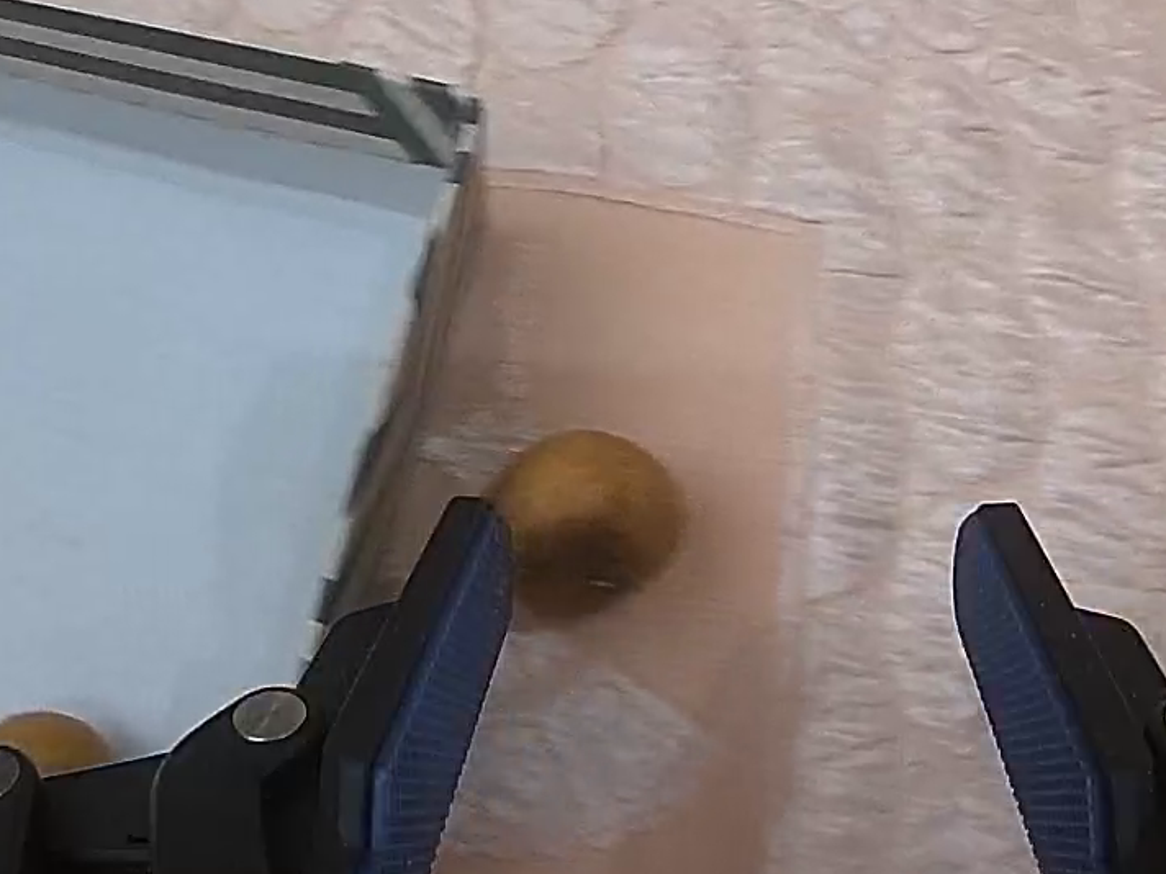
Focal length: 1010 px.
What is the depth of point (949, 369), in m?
0.180
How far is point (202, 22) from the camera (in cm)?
18.2
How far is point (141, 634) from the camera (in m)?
0.130
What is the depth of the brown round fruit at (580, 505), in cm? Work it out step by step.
Physical size ≈ 2.5 cm
Opposite edges: (546, 437), (624, 592)
Size in the image = √((624 - 546)² + (592 - 437)²) = 174 px
Depth = focal length · physical size / size in the image = 1010 · 2.5 / 174 = 14.5 cm
